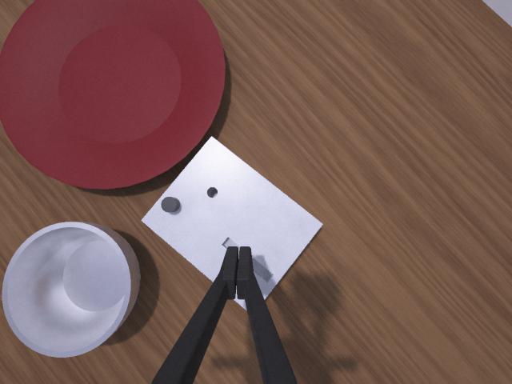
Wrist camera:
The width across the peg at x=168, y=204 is 0.013m.
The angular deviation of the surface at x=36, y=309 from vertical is 20 degrees.
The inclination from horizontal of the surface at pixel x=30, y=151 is 17 degrees.
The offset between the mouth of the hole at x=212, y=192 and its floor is 0.014m.
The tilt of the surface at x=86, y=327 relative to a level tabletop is 54 degrees.
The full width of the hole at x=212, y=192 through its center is 0.010m.
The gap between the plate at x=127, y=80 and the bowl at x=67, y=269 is 0.031m.
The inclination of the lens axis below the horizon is 85 degrees.
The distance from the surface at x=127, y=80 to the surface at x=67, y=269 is 0.196m.
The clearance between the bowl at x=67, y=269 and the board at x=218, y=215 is 0.020m.
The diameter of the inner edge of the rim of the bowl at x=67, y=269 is 0.096m.
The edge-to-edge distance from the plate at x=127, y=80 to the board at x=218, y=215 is 0.005m.
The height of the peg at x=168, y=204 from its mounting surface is 0.008m.
